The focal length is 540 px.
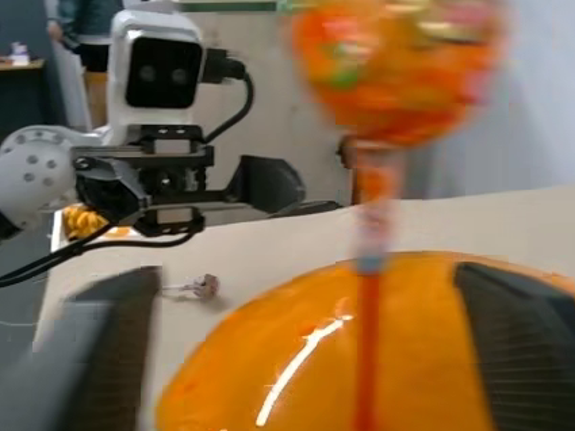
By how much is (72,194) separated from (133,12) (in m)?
0.13

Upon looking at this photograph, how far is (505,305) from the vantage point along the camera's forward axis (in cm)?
8.5

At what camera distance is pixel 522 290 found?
0.272 feet

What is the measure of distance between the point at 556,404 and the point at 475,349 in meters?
0.03

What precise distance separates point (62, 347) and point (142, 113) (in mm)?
257

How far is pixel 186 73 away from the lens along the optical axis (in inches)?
11.93

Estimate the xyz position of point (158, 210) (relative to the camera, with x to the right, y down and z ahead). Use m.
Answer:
(-0.076, -0.003, 0.315)

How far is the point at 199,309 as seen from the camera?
0.50 metres

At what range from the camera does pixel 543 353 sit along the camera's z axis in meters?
0.07

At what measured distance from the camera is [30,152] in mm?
338

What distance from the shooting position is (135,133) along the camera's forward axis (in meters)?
0.31

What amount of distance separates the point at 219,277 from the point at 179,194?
9.57 inches

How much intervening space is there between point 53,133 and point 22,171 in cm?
3.1

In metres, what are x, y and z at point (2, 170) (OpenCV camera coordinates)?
(-0.181, -0.029, 0.338)

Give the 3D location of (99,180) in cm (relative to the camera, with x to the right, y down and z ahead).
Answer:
(-10.8, -2.0, 30.7)

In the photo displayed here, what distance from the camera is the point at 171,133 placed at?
310 mm

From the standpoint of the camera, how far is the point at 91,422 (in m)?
0.06

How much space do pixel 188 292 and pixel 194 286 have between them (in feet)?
0.04
